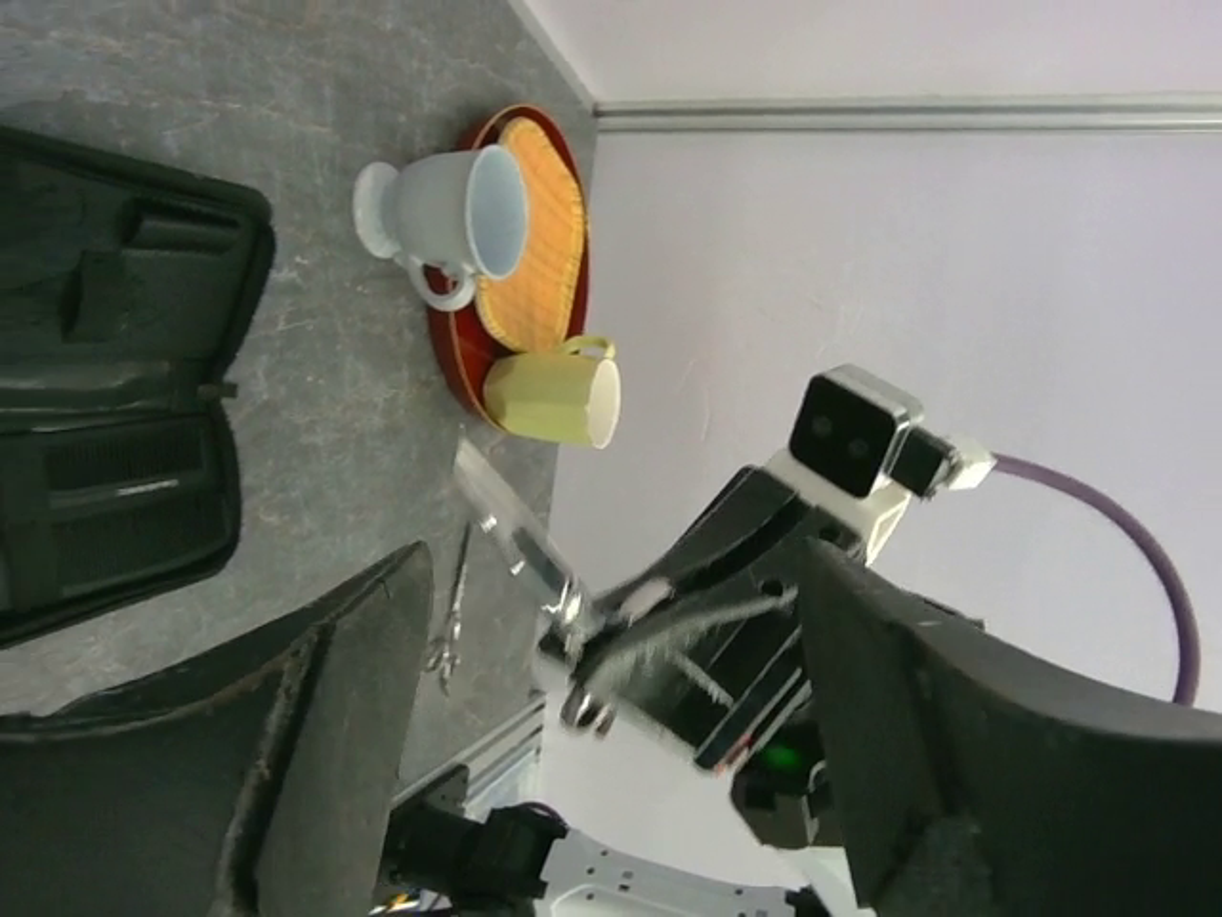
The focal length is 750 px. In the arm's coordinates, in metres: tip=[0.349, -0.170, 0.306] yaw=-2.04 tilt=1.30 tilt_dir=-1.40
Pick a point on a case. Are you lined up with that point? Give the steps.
Case: pixel (134, 262)
Going straight down, the gripper lands: left of the image
Gap right in the image ≈ 0.118 m
Gap up in the image ≈ 0.057 m
Image right, in the arm's axes = (cos(yaw), sin(yaw)) = (cos(-2.04), sin(-2.04)) = (-0.452, -0.892)
Image up, in the arm's axes = (-sin(yaw), cos(yaw)) = (0.892, -0.452)
Move = gap right × image right + gap up × image up = 0.118 × (-0.452, -0.892) + 0.057 × (0.892, -0.452) = (-0.002, -0.131) m
Goal = tip + move = (0.349, -0.170) + (-0.002, -0.131) = (0.347, -0.301) m
Distance to move = √((-0.002)² + (-0.131)²) = 0.131 m
Lined up (within 0.02 m)? 0.131 ≥ 0.02, so no
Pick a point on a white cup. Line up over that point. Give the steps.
White cup: pixel (451, 211)
Going straight down, the gripper lands: left of the image
Gap right in the image ≈ 0.299 m
Gap up in the image ≈ 0.088 m
Image right, in the arm's axes = (cos(yaw), sin(yaw)) = (cos(-2.04), sin(-2.04)) = (-0.452, -0.892)
Image up, in the arm's axes = (-sin(yaw), cos(yaw)) = (0.892, -0.452)
Move = gap right × image right + gap up × image up = 0.299 × (-0.452, -0.892) + 0.088 × (0.892, -0.452) = (-0.057, -0.306) m
Goal = tip + move = (0.349, -0.170) + (-0.057, -0.306) = (0.292, -0.476) m
Distance to move = √((-0.057)² + (-0.306)²) = 0.311 m
Lined up to begin with (within 0.02 m)? 0.311 ≥ 0.02, so no
